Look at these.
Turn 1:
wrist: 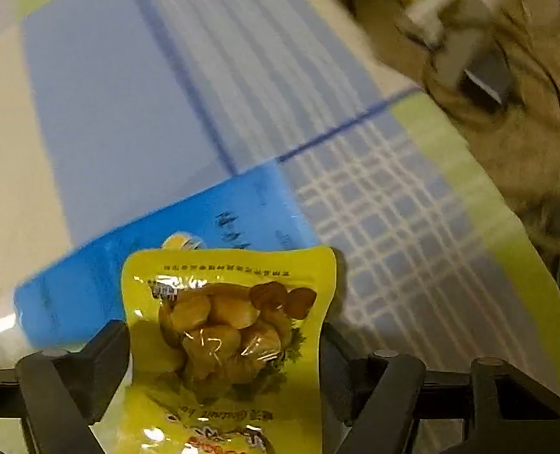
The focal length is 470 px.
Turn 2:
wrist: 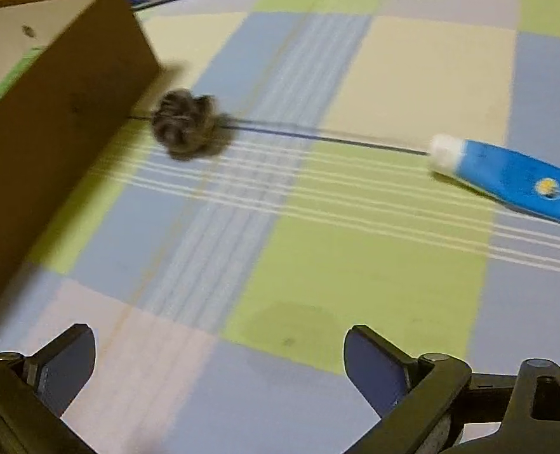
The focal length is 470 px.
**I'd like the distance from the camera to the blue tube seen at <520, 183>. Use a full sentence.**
In camera coordinates, the blue tube seen at <520, 183> has a depth of 28.0 cm.

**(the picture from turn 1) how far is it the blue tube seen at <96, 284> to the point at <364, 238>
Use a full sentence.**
A string stretched from the blue tube seen at <96, 284> to the point at <364, 238> would measure 10.3 cm.

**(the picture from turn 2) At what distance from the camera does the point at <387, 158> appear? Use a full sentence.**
The range from the camera to the point at <387, 158> is 32.9 cm.

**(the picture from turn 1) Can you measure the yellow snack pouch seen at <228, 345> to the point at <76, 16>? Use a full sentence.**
Measured in 3D, the distance from the yellow snack pouch seen at <228, 345> to the point at <76, 16> is 20.4 cm.

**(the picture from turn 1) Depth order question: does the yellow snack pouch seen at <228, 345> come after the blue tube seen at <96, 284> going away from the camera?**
no

